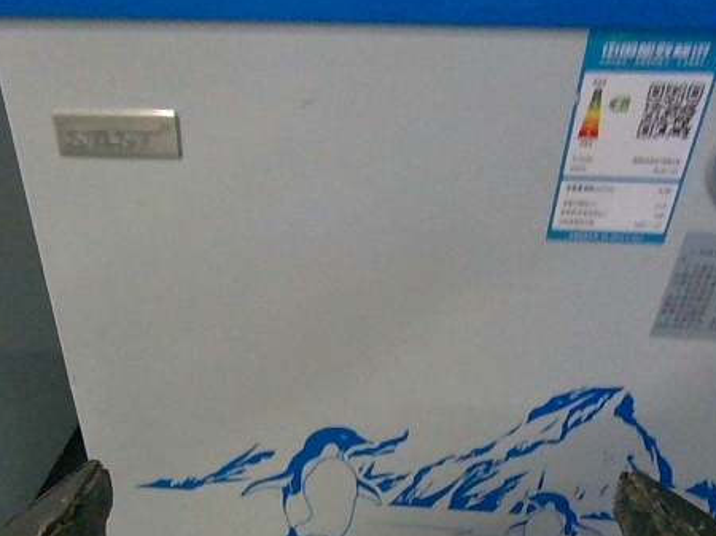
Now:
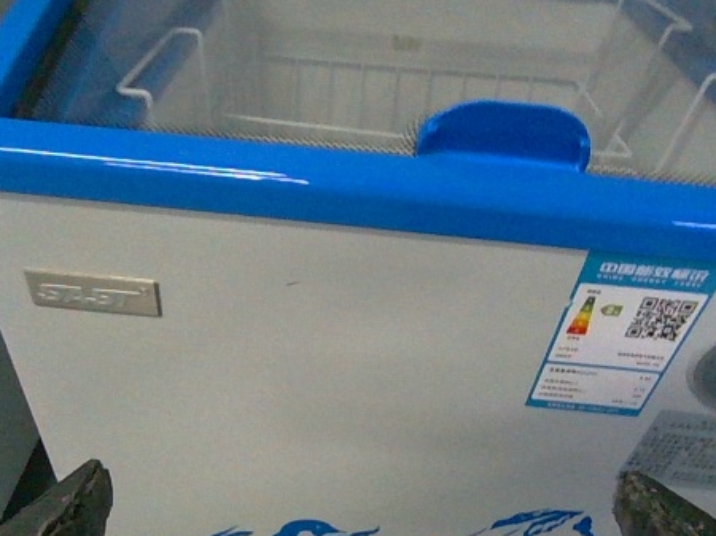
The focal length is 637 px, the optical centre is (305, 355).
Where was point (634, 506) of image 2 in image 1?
on the gripper
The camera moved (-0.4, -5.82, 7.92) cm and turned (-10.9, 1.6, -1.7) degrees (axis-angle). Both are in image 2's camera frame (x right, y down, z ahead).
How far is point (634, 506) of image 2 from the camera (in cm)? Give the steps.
Match in image 1: it moves with the camera, so can't triangulate
Depth ≈ 9.5 cm
